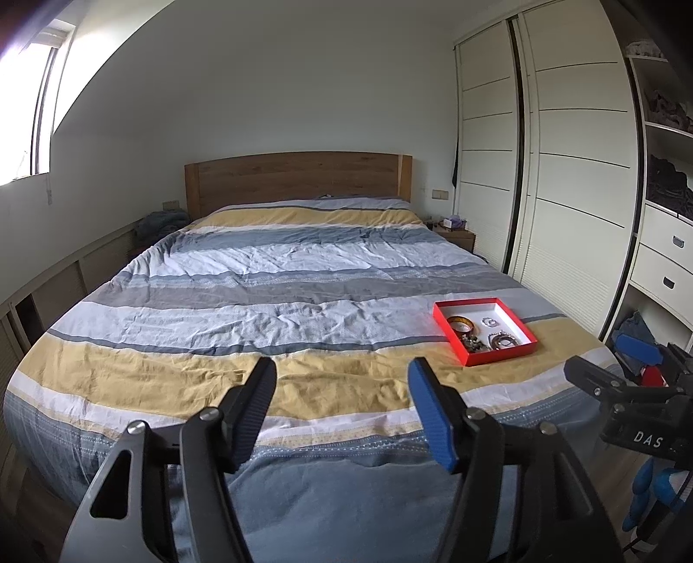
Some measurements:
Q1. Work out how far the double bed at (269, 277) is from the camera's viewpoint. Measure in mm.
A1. Approximately 864 mm

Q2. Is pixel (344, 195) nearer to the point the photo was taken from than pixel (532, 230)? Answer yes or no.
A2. No

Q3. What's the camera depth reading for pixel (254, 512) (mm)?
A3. Approximately 205 mm

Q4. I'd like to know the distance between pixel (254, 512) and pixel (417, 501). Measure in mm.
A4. Approximately 183 mm

